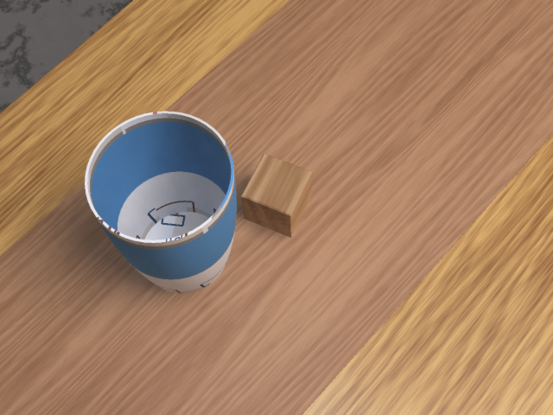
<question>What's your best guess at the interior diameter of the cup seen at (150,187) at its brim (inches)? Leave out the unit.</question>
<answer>2.8</answer>
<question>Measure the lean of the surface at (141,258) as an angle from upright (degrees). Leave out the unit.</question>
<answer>3</answer>
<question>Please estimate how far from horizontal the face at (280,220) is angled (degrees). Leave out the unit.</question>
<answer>90</answer>
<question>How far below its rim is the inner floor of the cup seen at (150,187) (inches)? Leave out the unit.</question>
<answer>3.7</answer>
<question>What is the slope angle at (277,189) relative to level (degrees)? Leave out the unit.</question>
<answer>0</answer>
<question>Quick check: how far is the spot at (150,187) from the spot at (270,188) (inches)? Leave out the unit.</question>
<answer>2.8</answer>
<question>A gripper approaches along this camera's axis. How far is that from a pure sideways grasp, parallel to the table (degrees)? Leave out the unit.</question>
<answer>63</answer>
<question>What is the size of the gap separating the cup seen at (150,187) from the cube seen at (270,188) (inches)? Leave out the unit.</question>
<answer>0.4</answer>
